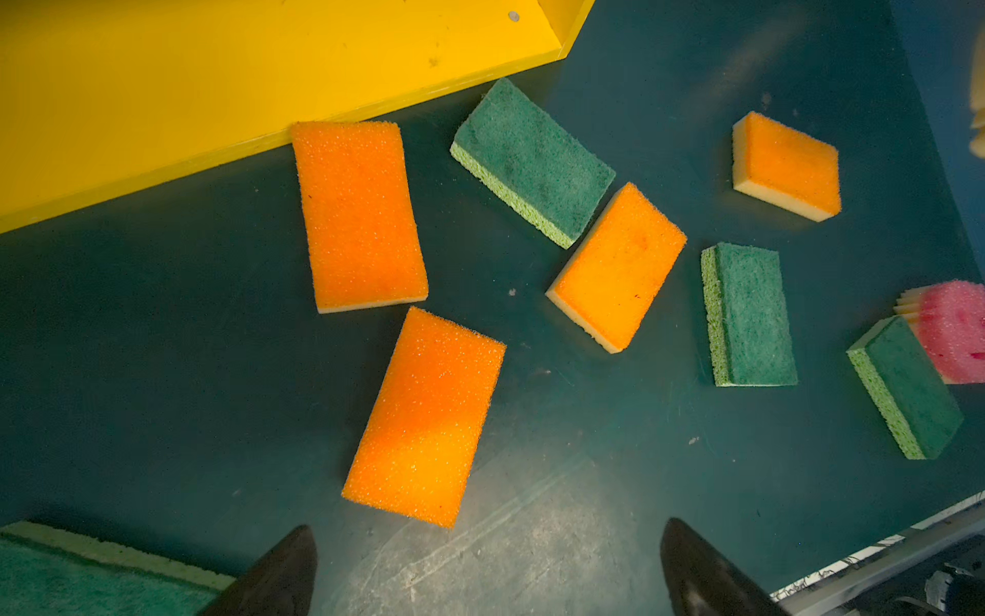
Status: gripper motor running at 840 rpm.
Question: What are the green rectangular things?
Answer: Sponges with scouring pads

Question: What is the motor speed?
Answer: The gripper motor is running at 840 rpm.

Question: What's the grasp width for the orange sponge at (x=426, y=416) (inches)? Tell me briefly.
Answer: From the image, the width of the orange sponge at (x=426, y=416) is estimated at 2.6 inches.

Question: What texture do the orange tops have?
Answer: Rough and grainy

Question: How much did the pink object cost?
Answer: The photo can't tell me what the pink object cost.

